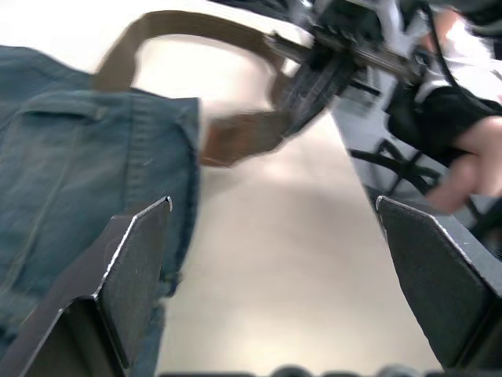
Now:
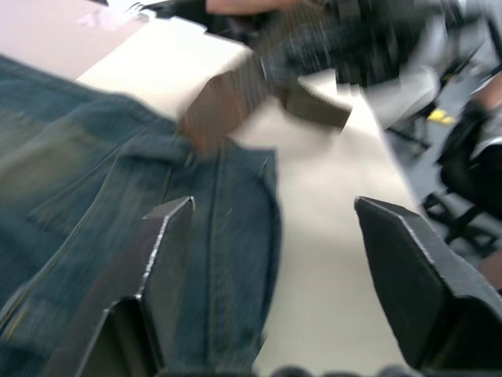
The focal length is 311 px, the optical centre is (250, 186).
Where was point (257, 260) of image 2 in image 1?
[174, 206]
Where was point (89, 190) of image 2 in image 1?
out of view
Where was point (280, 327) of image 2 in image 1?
[199, 266]
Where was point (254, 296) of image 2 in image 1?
[168, 239]
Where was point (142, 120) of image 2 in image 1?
[51, 75]
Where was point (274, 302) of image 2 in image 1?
[193, 244]
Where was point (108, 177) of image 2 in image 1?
[9, 137]
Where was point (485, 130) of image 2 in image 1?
[425, 74]
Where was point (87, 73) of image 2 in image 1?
out of view
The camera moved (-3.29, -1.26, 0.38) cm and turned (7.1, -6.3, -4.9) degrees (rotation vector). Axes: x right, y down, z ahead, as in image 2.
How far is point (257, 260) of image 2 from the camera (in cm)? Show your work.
Match in image 1: (174, 206)
Lens distortion: small
Corrected for the turn = (174, 206) rotated by (-7.1, 6.3, 4.9) degrees = (206, 239)
Parallax in x = 206 - 257 = -51 px
Pixels from centre = 206 - 250 = -44 px
Depth = (focal length * move right - pixels from centre * move ahead) / parallax = (311 * (-3.29) - (-44) * 0.38) / (-51) = (-1023.19 - (-16.72)) / (-51) = -1006.47 / (-51) = 19.7 cm
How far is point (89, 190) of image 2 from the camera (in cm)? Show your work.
Match in image 1: out of view, so can't triangulate
Estimated depth ≈ 20.7 cm
